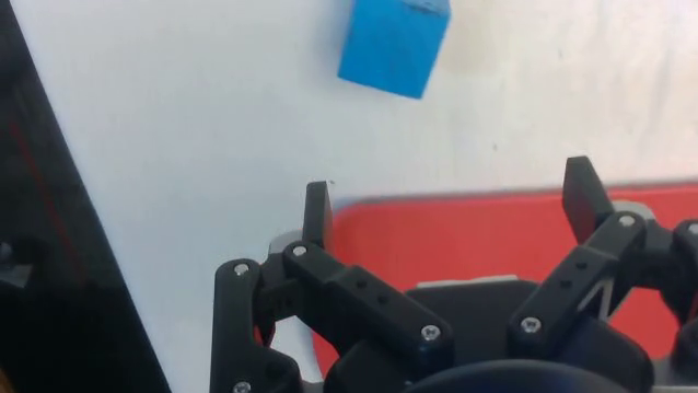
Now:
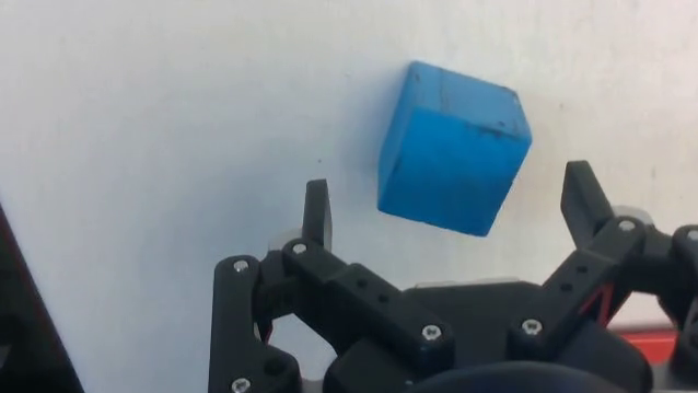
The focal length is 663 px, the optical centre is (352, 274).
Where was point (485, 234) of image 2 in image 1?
[421, 96]
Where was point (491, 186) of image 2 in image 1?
[423, 54]
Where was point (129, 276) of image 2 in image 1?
[146, 143]
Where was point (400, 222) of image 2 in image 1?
[362, 96]
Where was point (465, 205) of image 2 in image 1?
[404, 70]
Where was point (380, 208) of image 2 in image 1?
[339, 75]
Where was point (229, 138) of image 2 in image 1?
[222, 22]
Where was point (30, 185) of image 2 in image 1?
[66, 64]
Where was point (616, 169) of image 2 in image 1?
[531, 48]
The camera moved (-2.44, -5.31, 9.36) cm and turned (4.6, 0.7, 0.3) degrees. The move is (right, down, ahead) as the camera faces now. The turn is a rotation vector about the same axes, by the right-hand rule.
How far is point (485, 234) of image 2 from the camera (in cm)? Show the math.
Match in image 1: (421, 96)
Lens distortion: small
Corrected for the turn = (421, 96) rotated by (-4.6, -0.7, -0.3) degrees = (411, 152)
Parallax in y = 152 - 234 = -82 px
Pixels from centre = 152 - 274 = -122 px
Depth = (focal length * move down - pixels from centre * move ahead) / parallax = (663 * (-5.31) - (-122) * 9.36) / (-82) = (-3520.53 - (-1141.92)) / (-82) = -2378.61 / (-82) = 29.0 cm
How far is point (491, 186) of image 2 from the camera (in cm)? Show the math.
Match in image 1: (423, 54)
Lens distortion: small
Corrected for the turn = (423, 54) rotated by (-4.6, -0.7, -0.3) degrees = (412, 112)
Parallax in x = 412 - 491 = -79 px
Pixels from centre = 412 - 352 = 60 px
Depth = (focal length * move right - pixels from centre * move ahead) / parallax = (663 * (-2.44) - 60 * 9.36) / (-79) = (-1617.72 - 561.6) / (-79) = -2179.32 / (-79) = 27.6 cm
